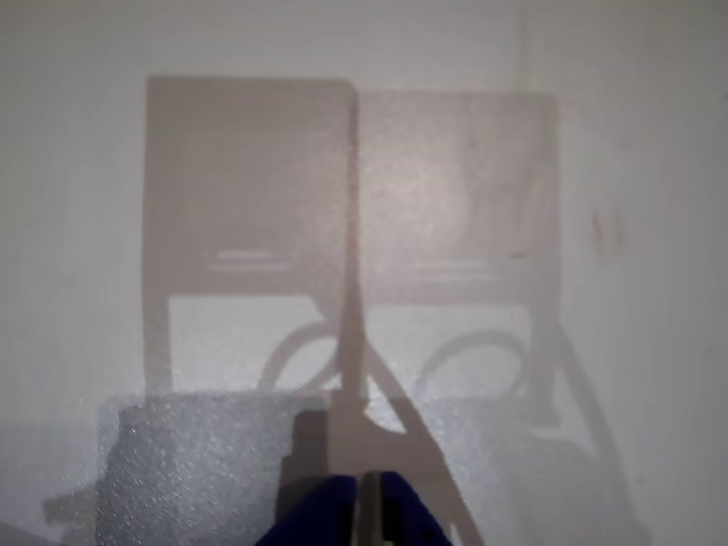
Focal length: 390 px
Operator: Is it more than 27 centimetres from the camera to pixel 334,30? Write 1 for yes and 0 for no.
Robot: 0
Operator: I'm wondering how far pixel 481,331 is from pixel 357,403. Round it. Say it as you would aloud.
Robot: four centimetres
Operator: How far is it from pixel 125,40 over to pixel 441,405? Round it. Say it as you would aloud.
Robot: fourteen centimetres
